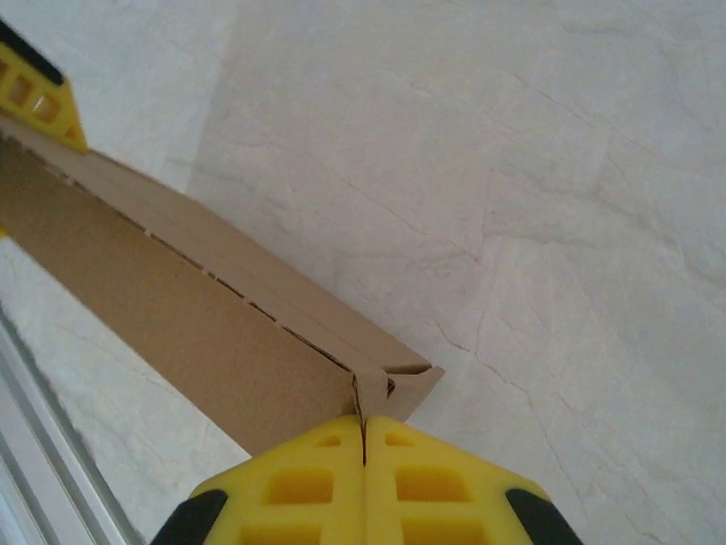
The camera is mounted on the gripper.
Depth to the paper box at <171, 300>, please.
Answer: The camera is separated from the paper box at <171, 300> by 13.7 cm.
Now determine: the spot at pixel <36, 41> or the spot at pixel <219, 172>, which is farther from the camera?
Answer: Looking at the spot at pixel <36, 41> and the spot at pixel <219, 172>, the one further back is the spot at pixel <36, 41>.
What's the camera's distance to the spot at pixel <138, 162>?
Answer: The camera's distance to the spot at pixel <138, 162> comes out to 33.2 cm.
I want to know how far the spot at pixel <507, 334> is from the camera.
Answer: The spot at pixel <507, 334> appears at a camera distance of 26.4 cm.
